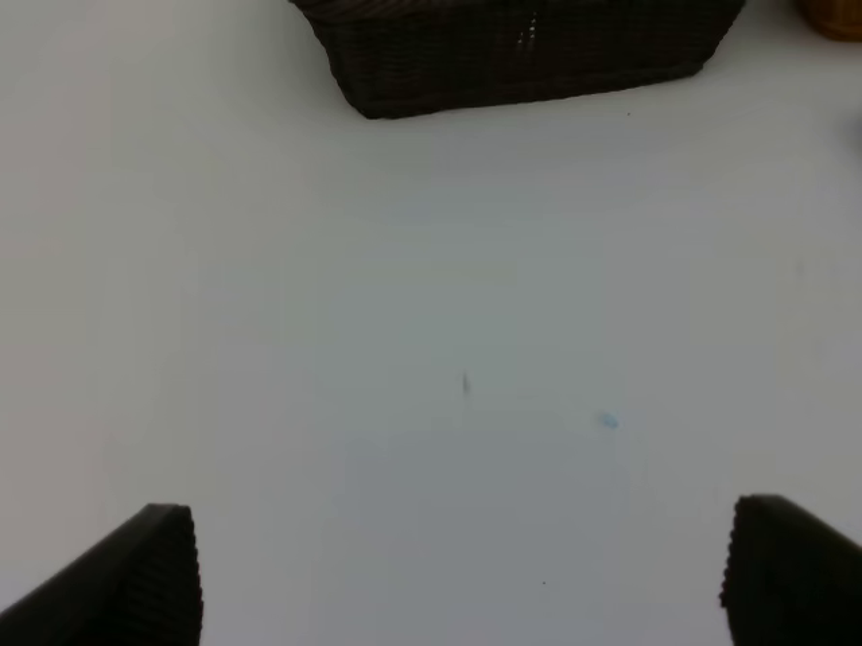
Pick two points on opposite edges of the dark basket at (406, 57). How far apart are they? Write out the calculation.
Actual span: about 24.7 cm
Edge pixels: (329, 59), (707, 59)
Span in pixels = 707 - 329 = 378 px
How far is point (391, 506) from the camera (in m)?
0.376
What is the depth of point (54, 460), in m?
0.390
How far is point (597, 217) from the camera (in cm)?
48.3
